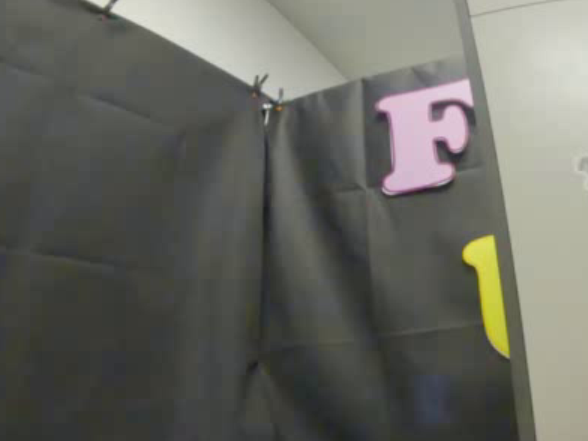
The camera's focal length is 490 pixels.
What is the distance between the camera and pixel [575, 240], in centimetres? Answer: About 39.5cm.
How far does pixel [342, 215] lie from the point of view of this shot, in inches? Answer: The camera is 45.9in from pixel [342, 215].
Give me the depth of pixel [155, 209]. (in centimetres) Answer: Its depth is about 99.9cm.
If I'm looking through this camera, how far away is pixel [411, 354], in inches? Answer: 37.9in, roughly.
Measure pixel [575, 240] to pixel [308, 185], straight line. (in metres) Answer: Somewhere around 0.885m.
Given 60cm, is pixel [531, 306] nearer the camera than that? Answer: yes
